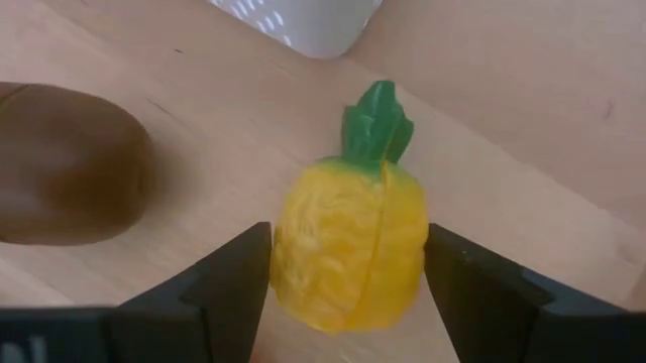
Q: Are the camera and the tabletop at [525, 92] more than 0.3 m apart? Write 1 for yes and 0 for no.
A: 0
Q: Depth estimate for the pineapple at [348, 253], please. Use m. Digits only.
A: 0.093
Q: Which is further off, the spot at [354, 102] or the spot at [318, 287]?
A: spot at [354, 102]
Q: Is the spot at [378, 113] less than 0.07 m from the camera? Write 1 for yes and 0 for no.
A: 0
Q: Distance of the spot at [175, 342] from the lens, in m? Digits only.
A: 0.048
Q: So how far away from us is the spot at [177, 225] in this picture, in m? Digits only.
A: 0.138
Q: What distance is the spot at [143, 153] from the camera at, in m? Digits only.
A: 0.118
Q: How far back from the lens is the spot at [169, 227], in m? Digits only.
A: 0.138
